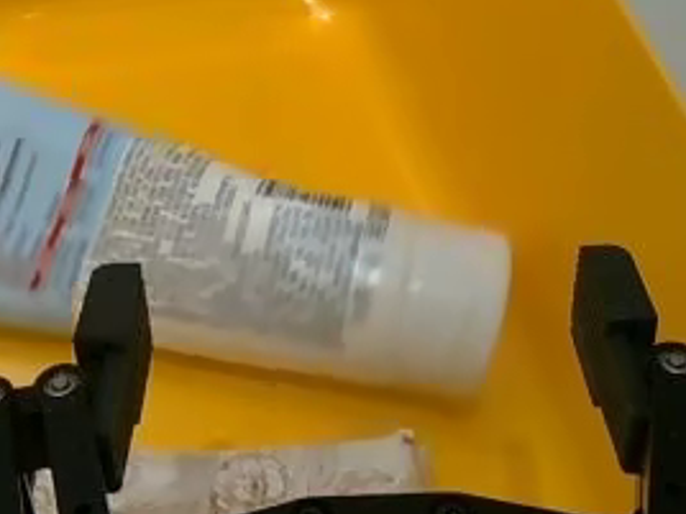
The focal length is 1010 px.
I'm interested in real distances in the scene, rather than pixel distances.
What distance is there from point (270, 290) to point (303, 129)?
0.09 m

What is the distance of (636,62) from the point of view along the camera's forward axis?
24.3 centimetres

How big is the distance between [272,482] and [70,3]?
186 mm

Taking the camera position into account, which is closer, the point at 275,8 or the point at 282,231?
the point at 282,231

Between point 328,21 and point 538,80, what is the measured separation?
0.376 feet

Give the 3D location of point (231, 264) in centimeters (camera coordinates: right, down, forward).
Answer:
(-3.1, 0.2, 28.4)

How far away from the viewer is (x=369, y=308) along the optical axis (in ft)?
0.93

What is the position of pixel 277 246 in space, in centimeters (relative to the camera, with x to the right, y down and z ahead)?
(-1.8, -0.3, 28.4)

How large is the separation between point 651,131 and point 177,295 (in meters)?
0.14

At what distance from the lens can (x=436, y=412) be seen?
31.1 centimetres

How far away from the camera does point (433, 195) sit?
343 mm

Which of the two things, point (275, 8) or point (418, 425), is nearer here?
point (418, 425)

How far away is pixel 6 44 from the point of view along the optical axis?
34.4 centimetres

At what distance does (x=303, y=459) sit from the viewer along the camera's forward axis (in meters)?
0.29

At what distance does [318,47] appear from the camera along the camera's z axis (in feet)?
1.21

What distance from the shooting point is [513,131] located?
0.980 feet

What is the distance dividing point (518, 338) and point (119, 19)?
0.589 feet

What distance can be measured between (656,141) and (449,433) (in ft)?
0.37

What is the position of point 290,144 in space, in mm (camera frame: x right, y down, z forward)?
(-18, -40, 348)

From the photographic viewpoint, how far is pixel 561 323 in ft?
0.96
